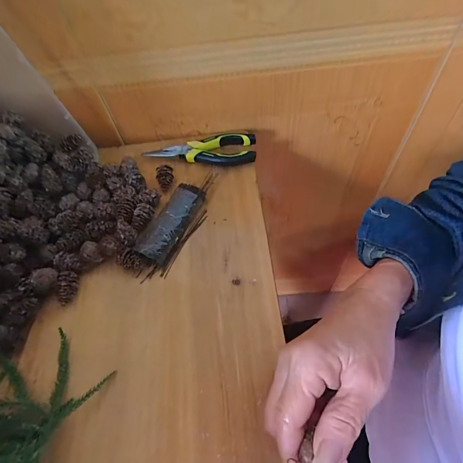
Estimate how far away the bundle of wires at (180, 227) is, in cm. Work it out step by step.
Opposite edges: (216, 174), (140, 283)
Actual size parallel to the image plane ≈ 15.8 cm
Apparent size = √((216 − 140)² + (283 − 174)²) = 133 px
Focal length ≈ 300 px
Distance = focal length × actual size ÷ apparent size = 300 × 15.8 ÷ 133 = 35.6 cm
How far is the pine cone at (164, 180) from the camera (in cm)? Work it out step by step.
Opposite edges: (163, 164), (166, 192)
Actual size parallel to the image plane ≈ 3.7 cm
Apparent size = √((166 − 163)² + (192 − 164)²) = 28 px
Distance = focal length × actual size ÷ apparent size = 300 × 3.7 ÷ 28 = 39.6 cm
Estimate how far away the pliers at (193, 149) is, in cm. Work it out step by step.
Opposite edges: (144, 153), (256, 153)
Actual size parallel to the image plane ≈ 15.7 cm
Apparent size = 256 − 144 = 112 px
Distance = focal length × actual size ÷ apparent size = 300 × 15.7 ÷ 112 = 42.1 cm
